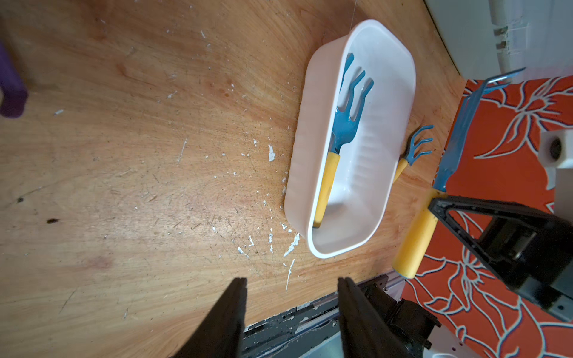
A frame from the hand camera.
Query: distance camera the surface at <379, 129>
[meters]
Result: 0.308 meters.
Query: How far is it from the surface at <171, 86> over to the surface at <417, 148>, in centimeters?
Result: 53.1 centimeters.
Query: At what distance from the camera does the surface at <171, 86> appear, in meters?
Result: 0.161 meters.
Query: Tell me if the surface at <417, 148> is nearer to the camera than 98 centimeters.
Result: Yes.
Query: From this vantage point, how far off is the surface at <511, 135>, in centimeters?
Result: 58.9 centimeters.
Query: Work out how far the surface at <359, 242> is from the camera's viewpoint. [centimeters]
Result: 28.5 centimeters.
